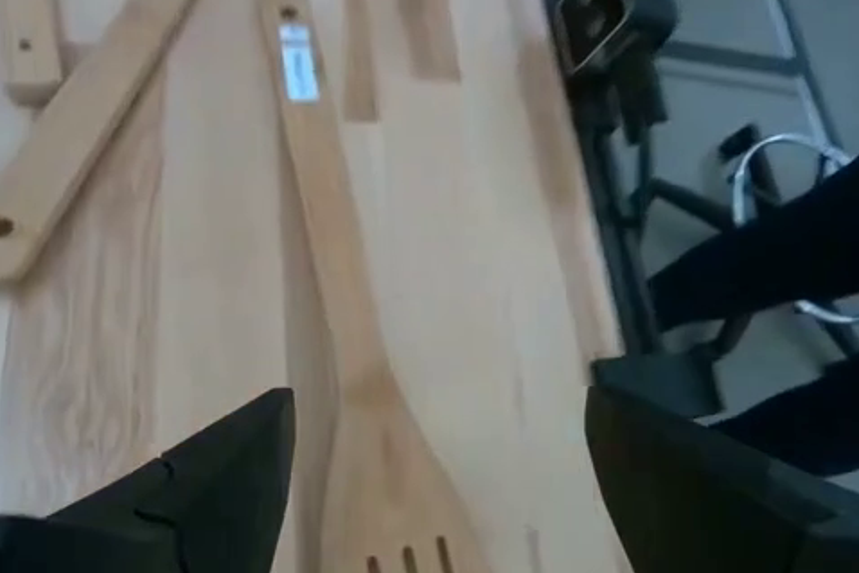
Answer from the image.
Euclidean distance, fingertips → the handle @ (333, 234)? Use a full sentence.
Answer:
The handle @ (333, 234) is located 14.0 cm from the end effector's fingertips.
Moving forward 20 cm along where it's aimed, does the hand stay short of the wooden utensil @ (2, 234)?
Answer:
No
Sideways adjustment for the wooden utensil @ (2, 234)? Use a full sentence.
Answer:
The TCP must translate sideways to align with the wooden utensil @ (2, 234), by 14.6 cm left.
